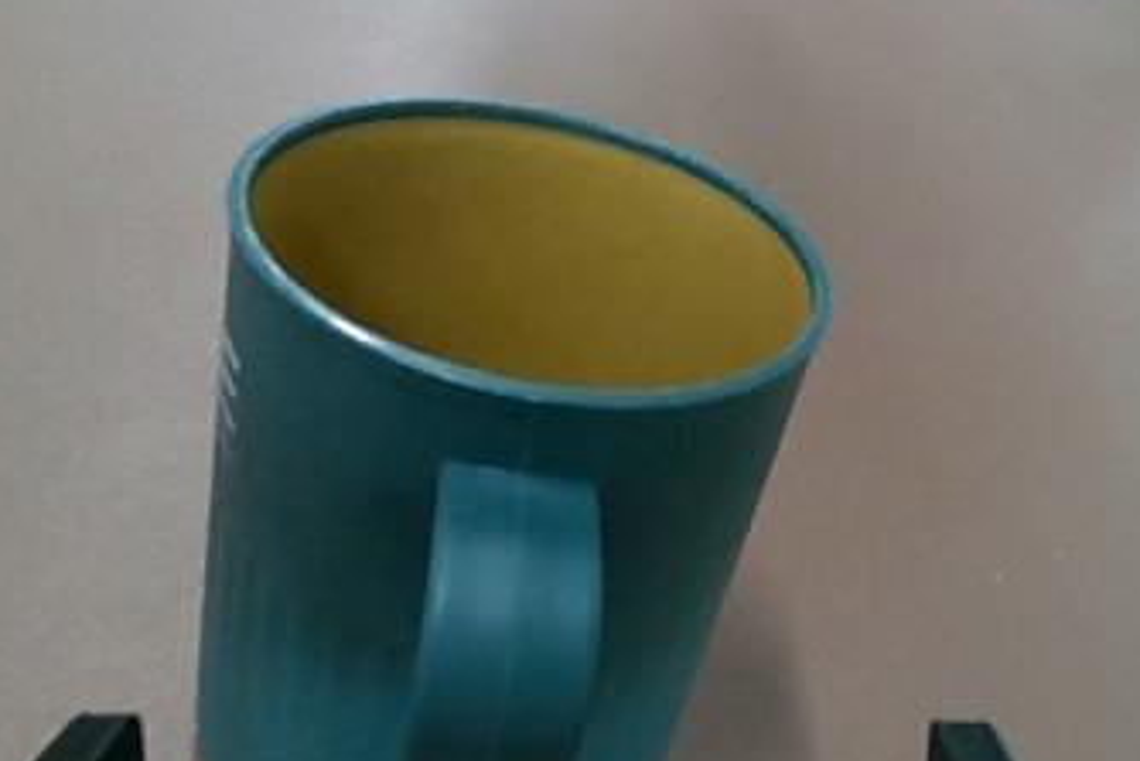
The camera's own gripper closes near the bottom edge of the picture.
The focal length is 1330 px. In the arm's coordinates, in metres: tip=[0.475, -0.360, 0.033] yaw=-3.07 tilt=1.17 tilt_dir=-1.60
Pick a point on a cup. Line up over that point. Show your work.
Cup: at (496, 503)
Spot straight below the gripper: (541, 746)
Offset right in the image: about -0.011 m
Offset up in the image: about -0.006 m, ignoring height (the point only appears above the landing spot because of the viewpoint)
Image right, in the arm's axes = (cos(yaw), sin(yaw)) = (cos(-3.07), sin(-3.07)) = (-0.997, -0.072)
Image up, in the arm's axes = (-sin(yaw), cos(yaw)) = (0.072, -0.997)
Move = offset right * image right + offset up * image up = -0.011 * (-0.997, -0.072) + (-0.006) * (0.072, -0.997) = (0.011, 0.007) m
New position = tip + move = (0.475, -0.360) + (0.011, 0.007) = (0.486, -0.353) m
Distance to move = sqrt(0.011^2 + 0.007^2) = 0.013 m
Lined up already (within 0.02 m)? 0.013 < 0.02, so yes
